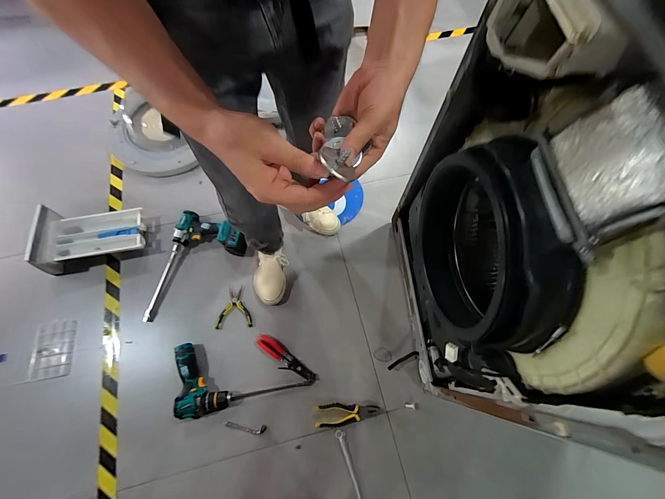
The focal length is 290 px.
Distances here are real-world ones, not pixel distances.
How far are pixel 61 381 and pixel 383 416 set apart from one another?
937mm

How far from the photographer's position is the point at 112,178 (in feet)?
3.746

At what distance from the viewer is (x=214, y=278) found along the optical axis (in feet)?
3.355

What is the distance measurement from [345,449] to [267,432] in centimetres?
21.5

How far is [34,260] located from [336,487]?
111.2 centimetres

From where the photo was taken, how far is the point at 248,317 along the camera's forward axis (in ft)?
3.022

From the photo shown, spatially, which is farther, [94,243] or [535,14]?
[94,243]

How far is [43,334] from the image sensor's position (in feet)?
2.852

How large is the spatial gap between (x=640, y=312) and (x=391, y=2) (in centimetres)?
42.4

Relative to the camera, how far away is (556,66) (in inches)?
12.28

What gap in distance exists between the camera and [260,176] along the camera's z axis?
25.6cm

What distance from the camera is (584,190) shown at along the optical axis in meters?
0.311

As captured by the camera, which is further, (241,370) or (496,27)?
(241,370)

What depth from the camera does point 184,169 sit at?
1.149 m

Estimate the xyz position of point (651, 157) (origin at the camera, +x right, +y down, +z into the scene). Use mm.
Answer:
(296, -85, 268)

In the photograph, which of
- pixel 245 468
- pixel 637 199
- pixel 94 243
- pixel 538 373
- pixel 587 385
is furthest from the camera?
pixel 94 243

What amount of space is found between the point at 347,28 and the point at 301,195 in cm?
39.9

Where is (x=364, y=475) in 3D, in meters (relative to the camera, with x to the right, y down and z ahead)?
(0.082, 0.581, 0.743)

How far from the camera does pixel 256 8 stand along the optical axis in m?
0.418

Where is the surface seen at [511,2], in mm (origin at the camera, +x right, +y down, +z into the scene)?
(237, -326, 382)

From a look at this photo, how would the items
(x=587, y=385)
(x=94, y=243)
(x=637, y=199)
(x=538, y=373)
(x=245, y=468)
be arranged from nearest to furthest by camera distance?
1. (x=637, y=199)
2. (x=587, y=385)
3. (x=538, y=373)
4. (x=245, y=468)
5. (x=94, y=243)

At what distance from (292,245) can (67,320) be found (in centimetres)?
73.3

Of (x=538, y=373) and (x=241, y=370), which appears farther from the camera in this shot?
(x=241, y=370)
